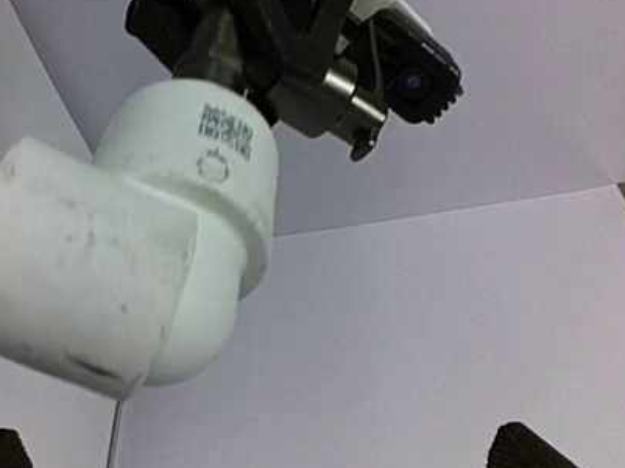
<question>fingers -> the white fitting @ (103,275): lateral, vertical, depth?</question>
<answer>Measured from the fingertips in the gripper frame, the white fitting @ (103,275) lies 0.023 meters left, 0.046 meters up and 0.003 meters back.</answer>
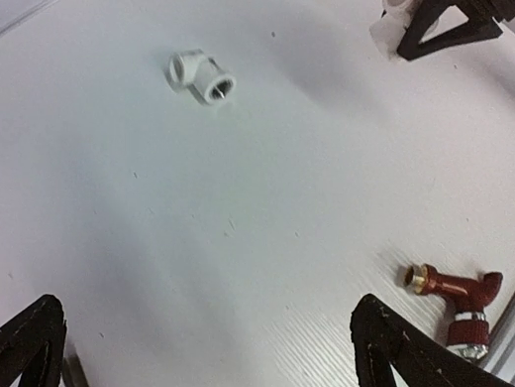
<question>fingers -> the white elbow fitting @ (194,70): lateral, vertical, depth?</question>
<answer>Measured from the fingertips in the gripper frame, the white elbow fitting @ (194,70) lies 0.018 meters left, 0.012 meters up and 0.264 meters forward.</answer>
